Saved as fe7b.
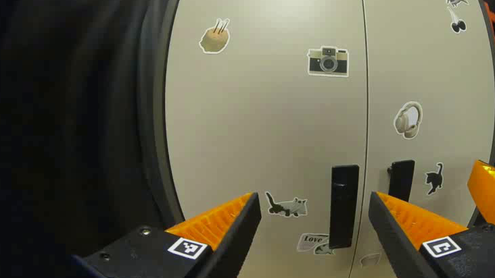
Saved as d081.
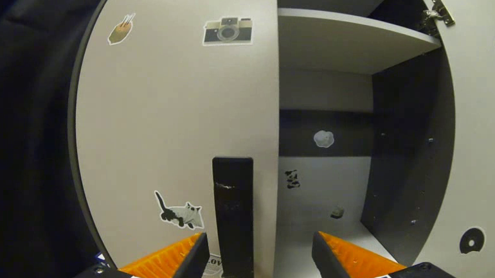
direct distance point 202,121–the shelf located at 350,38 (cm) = 24.9
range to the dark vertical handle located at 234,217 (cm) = 14.3
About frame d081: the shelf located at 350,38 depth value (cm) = 23.9
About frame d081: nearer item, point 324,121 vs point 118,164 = point 118,164
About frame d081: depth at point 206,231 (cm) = 18.4
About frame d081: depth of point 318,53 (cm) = 32.9
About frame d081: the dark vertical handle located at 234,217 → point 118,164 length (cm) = 14.2
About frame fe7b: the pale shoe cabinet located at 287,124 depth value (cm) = 23.5
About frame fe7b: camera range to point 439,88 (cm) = 17.8
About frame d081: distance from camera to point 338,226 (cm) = 45.2
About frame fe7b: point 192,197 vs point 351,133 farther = point 192,197
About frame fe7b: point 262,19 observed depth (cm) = 21.5
